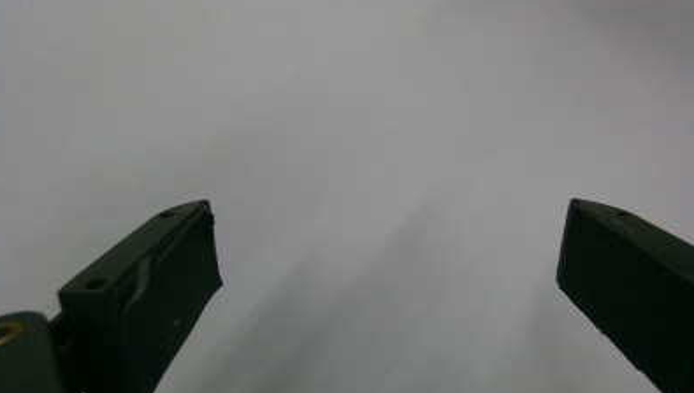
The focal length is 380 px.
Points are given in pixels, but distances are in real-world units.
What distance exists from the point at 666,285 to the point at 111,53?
0.225 metres

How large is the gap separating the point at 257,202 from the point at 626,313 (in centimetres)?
12.0

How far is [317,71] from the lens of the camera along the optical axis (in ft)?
0.626

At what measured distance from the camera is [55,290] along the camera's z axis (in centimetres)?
12.8

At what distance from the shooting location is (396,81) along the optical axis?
0.192 meters

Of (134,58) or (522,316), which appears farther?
(134,58)

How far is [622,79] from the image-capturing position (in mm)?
207

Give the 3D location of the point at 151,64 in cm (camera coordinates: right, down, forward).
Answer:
(-9.4, -6.4, 18.4)

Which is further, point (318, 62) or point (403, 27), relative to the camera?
point (403, 27)

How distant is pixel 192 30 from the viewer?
198mm

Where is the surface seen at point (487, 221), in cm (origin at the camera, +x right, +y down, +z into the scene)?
(5.7, 1.0, 15.5)

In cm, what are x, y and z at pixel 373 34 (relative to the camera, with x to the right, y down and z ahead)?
(1.5, -9.0, 20.9)

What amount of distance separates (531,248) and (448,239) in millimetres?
33

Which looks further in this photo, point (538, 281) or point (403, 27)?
point (403, 27)

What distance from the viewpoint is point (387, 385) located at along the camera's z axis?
0.122 m

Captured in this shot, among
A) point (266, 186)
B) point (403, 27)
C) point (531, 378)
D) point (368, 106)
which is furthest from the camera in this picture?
point (403, 27)

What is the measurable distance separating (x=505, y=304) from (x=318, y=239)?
7.2 centimetres

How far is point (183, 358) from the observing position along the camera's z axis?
0.121 m

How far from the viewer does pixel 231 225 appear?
145 mm

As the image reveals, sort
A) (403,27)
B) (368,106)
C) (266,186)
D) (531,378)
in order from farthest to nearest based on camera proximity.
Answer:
(403,27)
(368,106)
(266,186)
(531,378)

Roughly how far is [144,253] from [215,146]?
4.02 inches

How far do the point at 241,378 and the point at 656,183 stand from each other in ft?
0.630

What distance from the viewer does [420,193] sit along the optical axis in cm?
15.9
